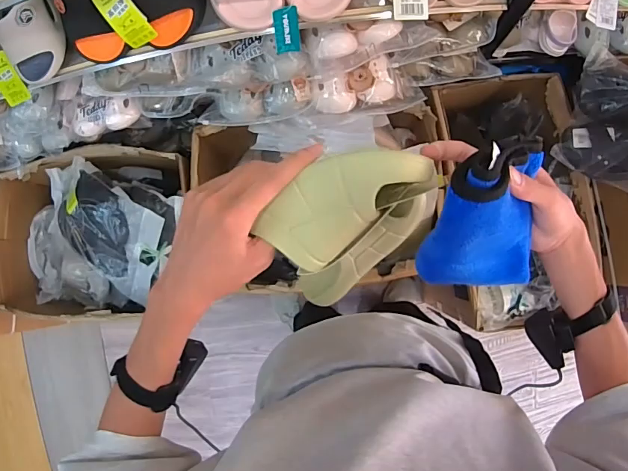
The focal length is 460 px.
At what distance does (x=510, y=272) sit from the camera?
406 millimetres

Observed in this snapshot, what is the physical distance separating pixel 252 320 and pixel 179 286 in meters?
1.27

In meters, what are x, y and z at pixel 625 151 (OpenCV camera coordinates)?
(0.615, -0.148, 0.736)

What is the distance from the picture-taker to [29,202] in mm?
1202

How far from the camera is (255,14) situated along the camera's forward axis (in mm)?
653

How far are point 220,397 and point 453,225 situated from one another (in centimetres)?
139.2

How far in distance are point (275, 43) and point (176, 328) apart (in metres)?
0.53

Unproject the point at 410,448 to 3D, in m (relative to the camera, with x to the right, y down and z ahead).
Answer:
(0.076, 0.165, 0.323)

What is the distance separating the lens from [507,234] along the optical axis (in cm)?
37.6

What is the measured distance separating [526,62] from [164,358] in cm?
103.6

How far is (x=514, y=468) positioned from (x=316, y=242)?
247 mm

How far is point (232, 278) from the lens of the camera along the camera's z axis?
14.70 inches

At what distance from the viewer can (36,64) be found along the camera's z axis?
2.164 ft

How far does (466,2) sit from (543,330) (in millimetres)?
535

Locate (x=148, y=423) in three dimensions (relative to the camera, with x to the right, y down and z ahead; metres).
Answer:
(-0.164, 0.195, 0.418)

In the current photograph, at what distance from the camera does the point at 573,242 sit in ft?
1.35

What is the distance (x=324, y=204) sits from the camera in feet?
1.17

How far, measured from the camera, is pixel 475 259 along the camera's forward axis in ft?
1.26
